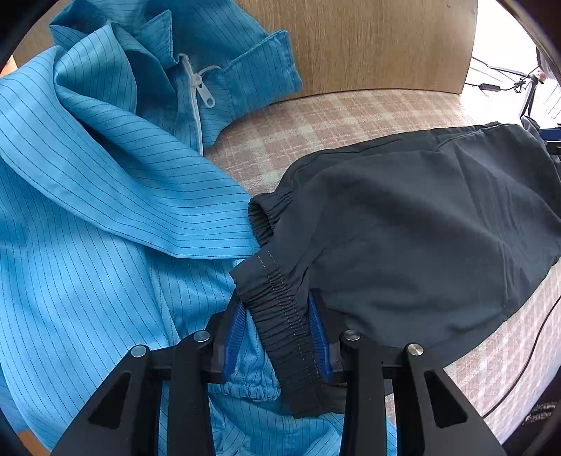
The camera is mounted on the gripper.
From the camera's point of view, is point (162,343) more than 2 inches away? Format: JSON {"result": true}
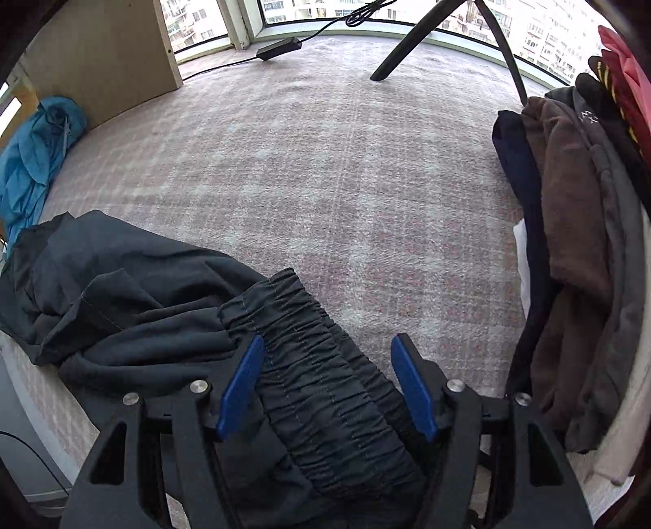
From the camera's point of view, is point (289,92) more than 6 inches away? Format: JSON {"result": true}
